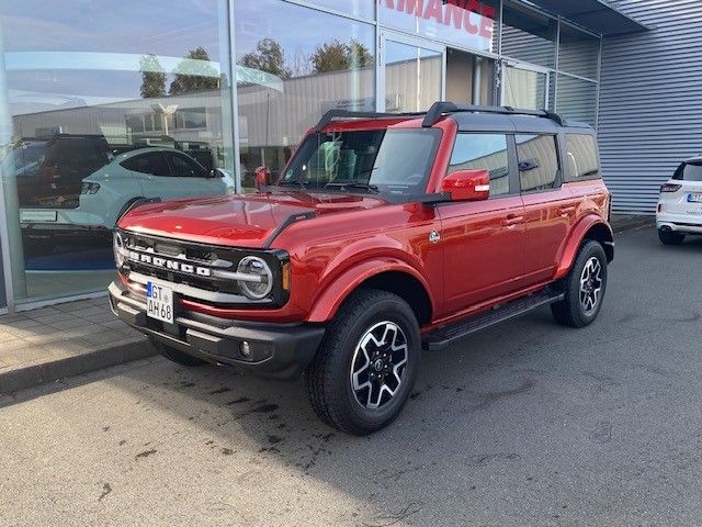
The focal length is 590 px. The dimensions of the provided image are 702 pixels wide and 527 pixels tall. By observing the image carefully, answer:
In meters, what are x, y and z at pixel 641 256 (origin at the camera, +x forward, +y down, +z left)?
(10.11, -0.12, -4.94)

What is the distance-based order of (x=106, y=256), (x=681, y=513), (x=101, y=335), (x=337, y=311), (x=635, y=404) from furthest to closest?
(x=106, y=256), (x=101, y=335), (x=635, y=404), (x=337, y=311), (x=681, y=513)

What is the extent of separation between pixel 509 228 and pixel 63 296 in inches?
189

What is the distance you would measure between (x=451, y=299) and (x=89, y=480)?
255 cm

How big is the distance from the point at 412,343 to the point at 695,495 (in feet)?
5.62

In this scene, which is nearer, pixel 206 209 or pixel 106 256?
pixel 206 209

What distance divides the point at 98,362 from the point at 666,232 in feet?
32.6

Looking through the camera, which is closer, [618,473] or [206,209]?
[618,473]

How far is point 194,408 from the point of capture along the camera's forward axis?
403cm

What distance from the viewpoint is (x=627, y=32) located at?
15211mm

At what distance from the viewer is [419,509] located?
113 inches

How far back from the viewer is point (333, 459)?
3.37m

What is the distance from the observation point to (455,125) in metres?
4.38

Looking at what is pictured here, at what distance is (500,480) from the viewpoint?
311cm

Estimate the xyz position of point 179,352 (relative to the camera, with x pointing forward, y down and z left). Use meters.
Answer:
(4.47, 0.67, 1.29)

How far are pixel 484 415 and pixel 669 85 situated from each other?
14.2 m

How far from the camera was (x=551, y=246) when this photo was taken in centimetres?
530

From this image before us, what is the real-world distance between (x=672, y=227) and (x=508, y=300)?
23.6 feet

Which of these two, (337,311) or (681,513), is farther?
(337,311)

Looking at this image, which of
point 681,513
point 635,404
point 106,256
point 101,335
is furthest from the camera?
point 106,256

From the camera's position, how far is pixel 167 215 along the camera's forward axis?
376 cm

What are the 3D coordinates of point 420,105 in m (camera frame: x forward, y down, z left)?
(11.20, -2.97, -1.32)

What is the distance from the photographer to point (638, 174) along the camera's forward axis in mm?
15648
